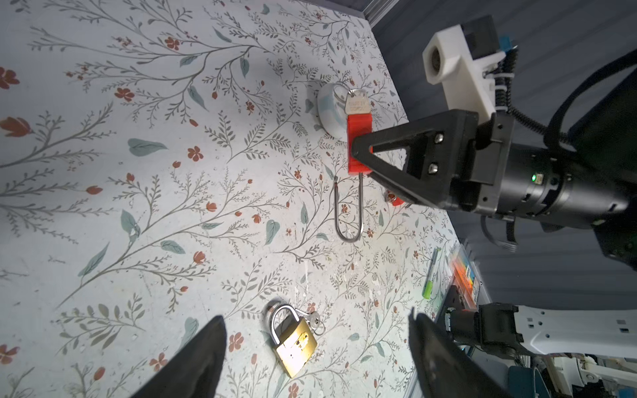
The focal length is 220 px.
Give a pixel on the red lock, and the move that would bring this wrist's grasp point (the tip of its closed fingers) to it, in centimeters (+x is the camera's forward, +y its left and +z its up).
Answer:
(359, 127), offset (9.1, -3.5, 10.6)

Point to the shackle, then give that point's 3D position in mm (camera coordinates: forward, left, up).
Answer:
(360,203), at (418, -79, -7)

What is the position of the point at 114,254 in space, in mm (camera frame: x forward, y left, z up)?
(196, 180, -45)

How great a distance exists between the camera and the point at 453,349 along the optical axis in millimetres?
71

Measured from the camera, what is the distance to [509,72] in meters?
0.177

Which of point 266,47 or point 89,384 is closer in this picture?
point 89,384

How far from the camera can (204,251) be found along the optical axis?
0.242 meters

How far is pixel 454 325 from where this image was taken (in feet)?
1.630

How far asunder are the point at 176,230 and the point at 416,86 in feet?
2.381

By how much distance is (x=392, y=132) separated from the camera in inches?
6.81

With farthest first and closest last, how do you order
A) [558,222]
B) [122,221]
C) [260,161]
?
[260,161]
[122,221]
[558,222]

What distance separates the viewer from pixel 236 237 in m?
0.267

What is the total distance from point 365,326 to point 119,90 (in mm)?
430

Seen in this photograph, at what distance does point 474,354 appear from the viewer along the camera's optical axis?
1.906ft

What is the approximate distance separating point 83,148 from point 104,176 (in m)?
0.028

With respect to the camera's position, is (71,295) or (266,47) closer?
(71,295)

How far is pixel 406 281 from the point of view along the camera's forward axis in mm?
468

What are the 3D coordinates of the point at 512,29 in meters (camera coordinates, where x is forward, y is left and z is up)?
(0.514, -0.447, 0.367)

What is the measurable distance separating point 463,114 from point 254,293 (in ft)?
0.860
